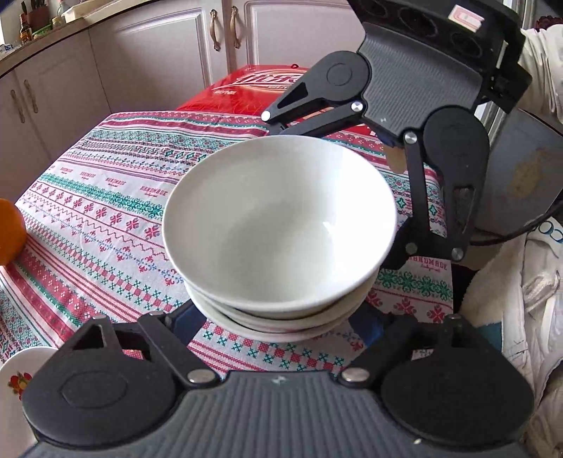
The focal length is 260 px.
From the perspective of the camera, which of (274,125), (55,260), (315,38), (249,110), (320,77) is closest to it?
(320,77)

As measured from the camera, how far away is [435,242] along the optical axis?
13.0 cm

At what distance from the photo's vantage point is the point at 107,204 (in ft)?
0.831

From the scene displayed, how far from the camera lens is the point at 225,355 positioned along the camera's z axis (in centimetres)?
16.1

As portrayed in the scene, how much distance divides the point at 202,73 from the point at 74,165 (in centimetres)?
60.0

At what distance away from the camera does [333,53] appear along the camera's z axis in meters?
0.147

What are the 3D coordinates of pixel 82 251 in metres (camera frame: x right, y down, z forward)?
(-0.201, 0.015, 0.213)

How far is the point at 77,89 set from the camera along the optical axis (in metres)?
0.691

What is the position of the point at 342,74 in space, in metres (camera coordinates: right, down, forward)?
(0.042, -0.108, 0.147)

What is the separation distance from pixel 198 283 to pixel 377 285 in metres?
0.147

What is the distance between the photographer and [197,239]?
13.2cm

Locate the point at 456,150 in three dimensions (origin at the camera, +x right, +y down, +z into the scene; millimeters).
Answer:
(99, -48, 116)

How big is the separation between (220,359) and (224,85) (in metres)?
0.528

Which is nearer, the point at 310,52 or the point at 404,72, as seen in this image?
the point at 404,72

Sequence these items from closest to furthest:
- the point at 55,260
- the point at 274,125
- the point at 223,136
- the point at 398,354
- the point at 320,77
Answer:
the point at 398,354
the point at 320,77
the point at 274,125
the point at 55,260
the point at 223,136

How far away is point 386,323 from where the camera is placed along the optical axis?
10.1 cm

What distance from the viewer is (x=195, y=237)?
0.427 ft

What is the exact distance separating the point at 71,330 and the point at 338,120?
0.264 meters

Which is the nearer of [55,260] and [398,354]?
[398,354]

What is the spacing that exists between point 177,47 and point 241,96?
1.625ft

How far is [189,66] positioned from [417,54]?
2.782 ft

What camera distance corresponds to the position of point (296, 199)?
0.163 metres

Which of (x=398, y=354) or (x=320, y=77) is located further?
(x=320, y=77)
